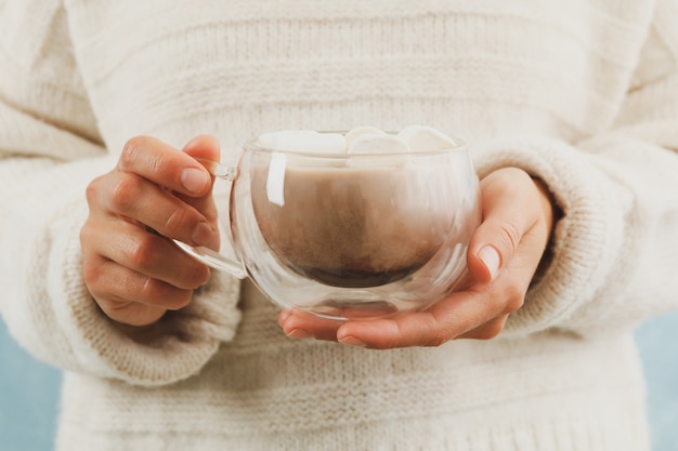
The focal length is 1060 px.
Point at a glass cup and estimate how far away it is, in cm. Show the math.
Position in the image: (349, 227)
Edge pixels: (178, 242), (479, 223)
Span in pixels = sqrt((479 - 178)^2 + (242 - 223)^2) = 302 px
Real span: about 11.9 cm
Distance = focal length * real span / span in pixels = 1060 * 11.9 / 302 = 41.8 cm
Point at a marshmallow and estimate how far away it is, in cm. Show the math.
Position in the image: (303, 142)
Edge pixels: (257, 140), (344, 143)
Span in pixels = sqrt((344 - 257)^2 + (143 - 140)^2) = 87 px
Real span: about 3.5 cm
Distance = focal length * real span / span in pixels = 1060 * 3.5 / 87 = 42.6 cm
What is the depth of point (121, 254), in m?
0.477
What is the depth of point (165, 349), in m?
0.564
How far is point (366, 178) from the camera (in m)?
0.401
